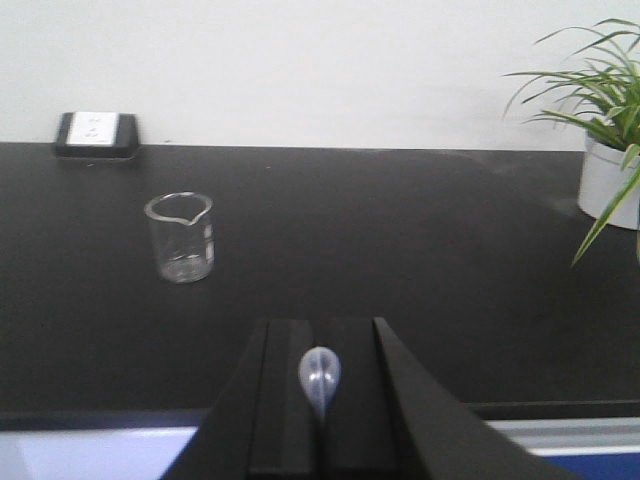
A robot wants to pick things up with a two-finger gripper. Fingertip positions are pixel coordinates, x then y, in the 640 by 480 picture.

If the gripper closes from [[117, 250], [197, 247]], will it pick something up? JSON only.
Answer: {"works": false, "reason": "slips"}

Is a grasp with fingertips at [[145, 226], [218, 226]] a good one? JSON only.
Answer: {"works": true}

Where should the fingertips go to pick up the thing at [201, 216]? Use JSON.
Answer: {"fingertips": [[141, 231], [218, 223]]}

